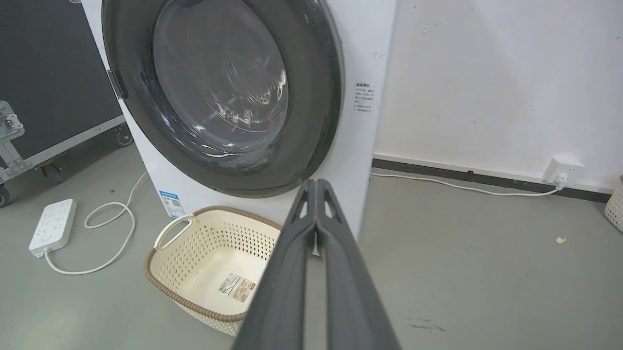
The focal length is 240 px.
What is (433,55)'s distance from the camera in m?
0.782

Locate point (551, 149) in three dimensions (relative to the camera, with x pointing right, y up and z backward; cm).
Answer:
(88.2, 8.9, -82.9)

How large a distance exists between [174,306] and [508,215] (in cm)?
108.2

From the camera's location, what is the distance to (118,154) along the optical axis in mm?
1216

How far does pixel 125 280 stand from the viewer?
0.633m

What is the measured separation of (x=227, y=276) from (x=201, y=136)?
376mm

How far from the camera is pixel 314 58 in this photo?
13.65 inches

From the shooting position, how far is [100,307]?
571 millimetres

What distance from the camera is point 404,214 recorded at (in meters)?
0.843

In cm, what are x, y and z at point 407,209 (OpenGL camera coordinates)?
(35.3, -13.0, -86.0)

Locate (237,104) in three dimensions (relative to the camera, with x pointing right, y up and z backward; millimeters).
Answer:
(-155, 149, -510)

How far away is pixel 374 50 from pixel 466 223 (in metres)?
0.719

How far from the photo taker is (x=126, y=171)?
1.083 m

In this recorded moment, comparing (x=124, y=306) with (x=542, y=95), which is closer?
(x=124, y=306)

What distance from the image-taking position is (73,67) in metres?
0.935

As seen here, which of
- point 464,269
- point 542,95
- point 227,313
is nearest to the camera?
point 227,313

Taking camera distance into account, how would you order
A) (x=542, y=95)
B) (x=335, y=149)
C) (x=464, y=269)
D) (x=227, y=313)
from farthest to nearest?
(x=542, y=95)
(x=464, y=269)
(x=227, y=313)
(x=335, y=149)

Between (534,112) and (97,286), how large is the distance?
144.9 cm

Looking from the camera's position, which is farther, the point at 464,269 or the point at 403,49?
the point at 403,49

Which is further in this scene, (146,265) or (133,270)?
(133,270)

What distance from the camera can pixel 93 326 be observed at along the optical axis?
0.534 m

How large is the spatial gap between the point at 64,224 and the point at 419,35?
4.397ft

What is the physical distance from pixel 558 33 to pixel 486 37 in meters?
0.200
